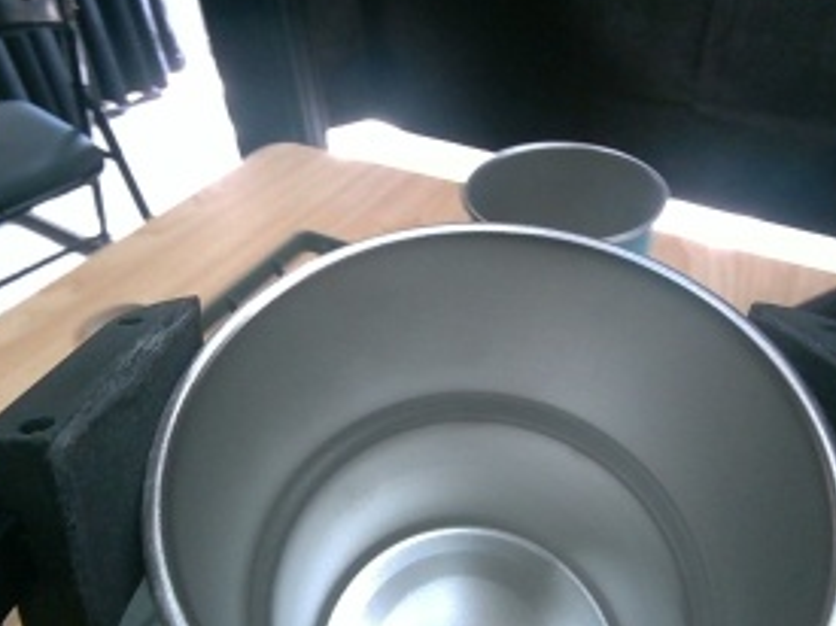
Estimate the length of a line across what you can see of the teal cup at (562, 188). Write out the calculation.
Actual size ≈ 8.3 cm
Opposite edges: (473, 170), (663, 209)
Apparent size = √((663 - 473)² + (209 - 170)²) = 194 px
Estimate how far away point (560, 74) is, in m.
1.252
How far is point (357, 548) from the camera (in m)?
0.108
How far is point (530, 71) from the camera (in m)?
1.289
